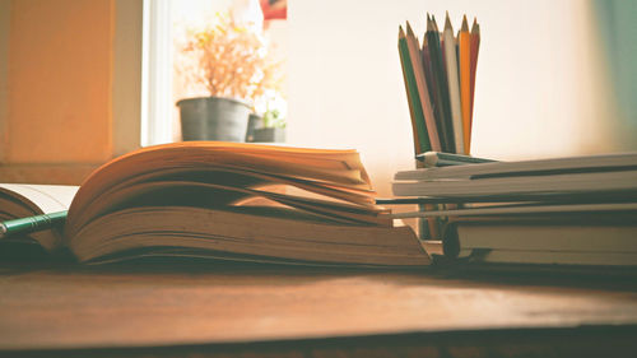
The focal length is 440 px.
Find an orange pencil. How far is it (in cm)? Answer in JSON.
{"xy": [465, 82], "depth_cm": 35.6}
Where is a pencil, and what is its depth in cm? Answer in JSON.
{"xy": [454, 85], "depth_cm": 34.9}
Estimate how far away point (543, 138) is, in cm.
46.5
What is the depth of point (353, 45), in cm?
49.6
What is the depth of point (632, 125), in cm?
45.4
